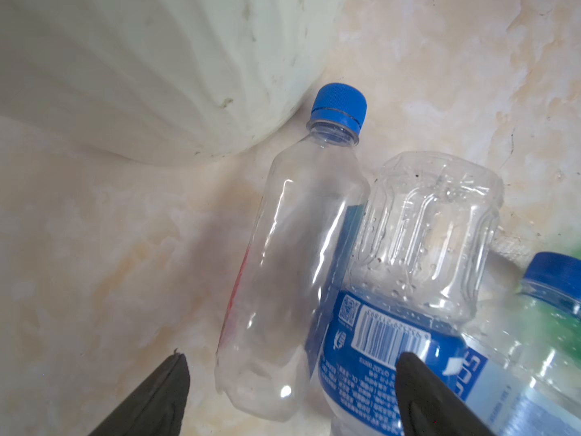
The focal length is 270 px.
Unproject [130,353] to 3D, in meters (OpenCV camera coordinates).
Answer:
(-0.106, 0.083, 0.180)

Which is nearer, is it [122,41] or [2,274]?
[122,41]

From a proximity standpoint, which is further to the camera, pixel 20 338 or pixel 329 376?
pixel 20 338

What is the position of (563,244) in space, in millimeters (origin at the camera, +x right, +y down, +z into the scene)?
(176, 16, 176)

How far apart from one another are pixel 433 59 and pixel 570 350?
17.4 cm

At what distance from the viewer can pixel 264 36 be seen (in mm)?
88

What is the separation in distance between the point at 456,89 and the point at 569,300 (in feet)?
0.430

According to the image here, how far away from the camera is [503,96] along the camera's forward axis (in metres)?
0.183

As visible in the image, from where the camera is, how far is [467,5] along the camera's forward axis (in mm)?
187

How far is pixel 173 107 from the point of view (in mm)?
98

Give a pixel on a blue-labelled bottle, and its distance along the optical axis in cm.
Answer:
(392, 342), 11.7 cm

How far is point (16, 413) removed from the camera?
0.590 ft

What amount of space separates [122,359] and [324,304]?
145mm

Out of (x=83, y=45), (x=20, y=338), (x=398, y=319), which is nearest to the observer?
(x=83, y=45)

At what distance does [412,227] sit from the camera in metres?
0.126

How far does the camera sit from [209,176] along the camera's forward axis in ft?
0.608

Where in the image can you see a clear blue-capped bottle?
(299, 245)

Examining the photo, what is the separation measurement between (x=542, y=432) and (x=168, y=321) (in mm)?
200

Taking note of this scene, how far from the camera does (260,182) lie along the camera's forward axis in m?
0.185
